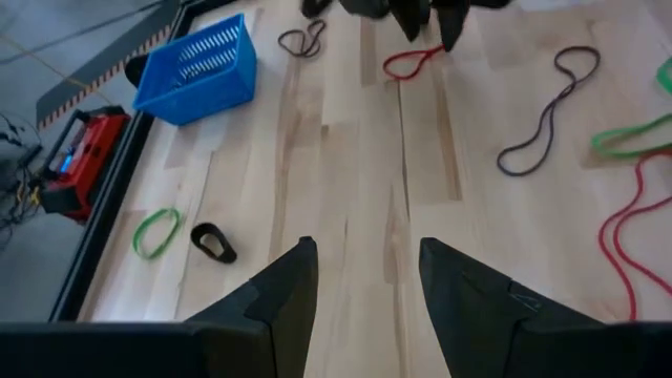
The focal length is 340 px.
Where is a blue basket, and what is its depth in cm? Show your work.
Pixel: (183, 100)
Endpoints: (135, 96), (255, 53)
Apparent span = sqrt((255 - 135)^2 + (96 - 53)^2) = 127 px
True span ≈ 16.1 cm
Depth = focal length * true span / apparent span = 340 * 16.1 / 127 = 43.1 cm
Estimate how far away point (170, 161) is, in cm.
43.3
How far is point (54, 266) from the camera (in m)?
1.758
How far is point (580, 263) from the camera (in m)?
0.225
